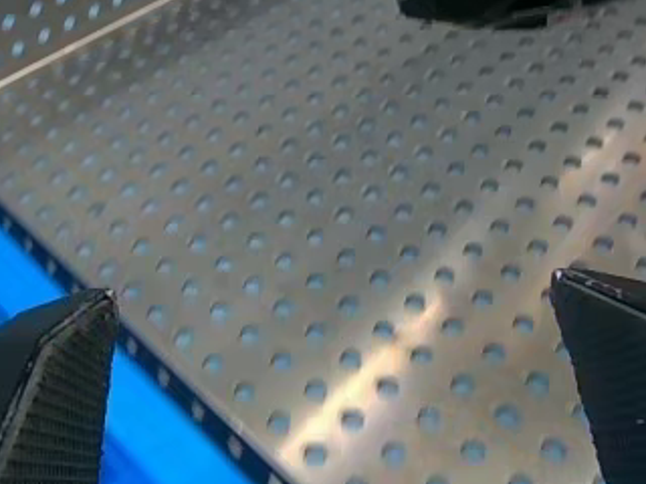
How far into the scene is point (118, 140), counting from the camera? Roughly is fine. 13 inches.
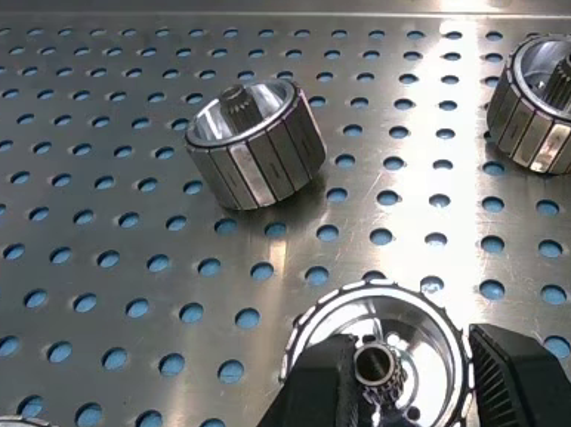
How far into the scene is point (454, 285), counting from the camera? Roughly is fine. 6 inches.
